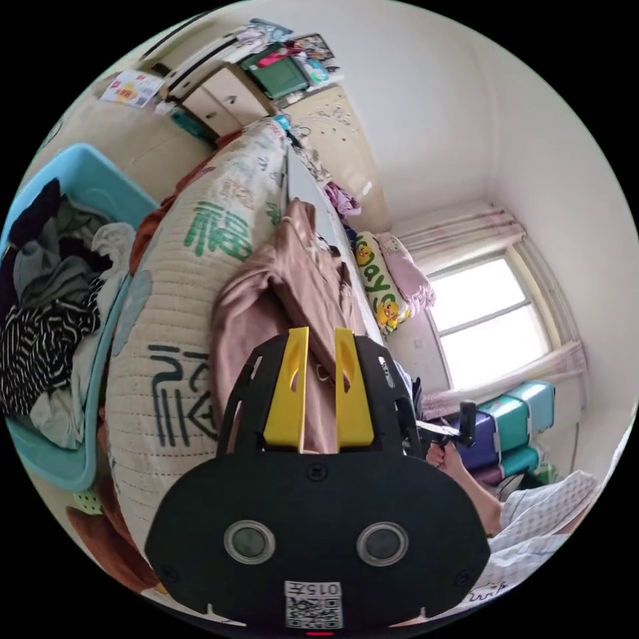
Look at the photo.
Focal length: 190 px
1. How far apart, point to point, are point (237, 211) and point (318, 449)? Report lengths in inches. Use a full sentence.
Point (237, 211) and point (318, 449) are 13.7 in apart.
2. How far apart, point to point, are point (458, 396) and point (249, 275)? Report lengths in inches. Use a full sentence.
Point (458, 396) and point (249, 275) are 76.3 in apart.
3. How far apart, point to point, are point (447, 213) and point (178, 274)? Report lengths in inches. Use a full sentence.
Point (447, 213) and point (178, 274) are 121.6 in apart.
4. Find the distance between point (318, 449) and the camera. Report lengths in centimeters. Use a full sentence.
In camera coordinates, point (318, 449) has a depth of 18.9 cm.
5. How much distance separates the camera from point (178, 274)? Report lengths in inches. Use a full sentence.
Point (178, 274) appears at a camera distance of 5.6 in.
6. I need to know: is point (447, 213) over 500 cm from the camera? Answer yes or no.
no
